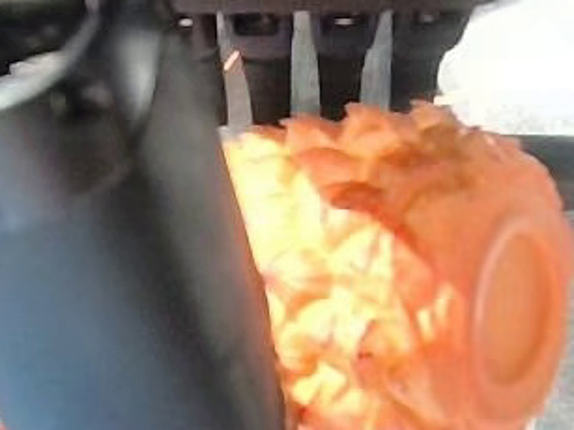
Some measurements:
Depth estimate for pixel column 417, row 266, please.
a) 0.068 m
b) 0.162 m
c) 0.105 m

c

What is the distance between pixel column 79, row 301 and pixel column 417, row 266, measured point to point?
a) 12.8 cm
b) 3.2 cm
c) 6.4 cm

c

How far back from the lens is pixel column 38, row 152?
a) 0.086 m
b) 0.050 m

b

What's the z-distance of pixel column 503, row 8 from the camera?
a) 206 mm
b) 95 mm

a

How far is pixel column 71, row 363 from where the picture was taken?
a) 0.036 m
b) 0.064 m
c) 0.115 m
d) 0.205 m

b

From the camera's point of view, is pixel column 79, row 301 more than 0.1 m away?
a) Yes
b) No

b

